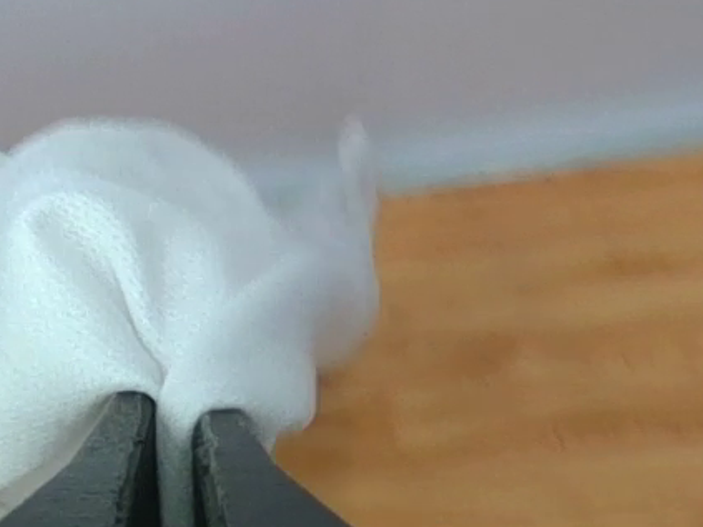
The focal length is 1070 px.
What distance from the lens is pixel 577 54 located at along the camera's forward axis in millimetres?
717

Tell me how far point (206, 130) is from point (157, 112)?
1.47 inches

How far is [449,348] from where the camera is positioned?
70.5cm

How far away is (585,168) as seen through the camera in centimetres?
77.5

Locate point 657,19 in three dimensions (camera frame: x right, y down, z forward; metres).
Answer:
(0.185, -0.152, 0.702)

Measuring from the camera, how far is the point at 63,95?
2.280 ft

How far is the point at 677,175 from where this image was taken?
0.763 metres

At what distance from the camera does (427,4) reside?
67.1 centimetres

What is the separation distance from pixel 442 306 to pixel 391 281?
0.040 meters

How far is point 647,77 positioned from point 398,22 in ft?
0.577

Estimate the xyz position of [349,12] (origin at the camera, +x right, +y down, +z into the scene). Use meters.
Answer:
(-0.004, -0.155, 0.671)

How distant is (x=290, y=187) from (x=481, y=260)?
5.87 inches

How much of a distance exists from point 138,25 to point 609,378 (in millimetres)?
360

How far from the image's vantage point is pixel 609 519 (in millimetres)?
629

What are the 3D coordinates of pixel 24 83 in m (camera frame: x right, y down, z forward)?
(-0.217, -0.119, 0.683)

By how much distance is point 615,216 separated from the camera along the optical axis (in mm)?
750

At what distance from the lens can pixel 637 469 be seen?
2.114ft
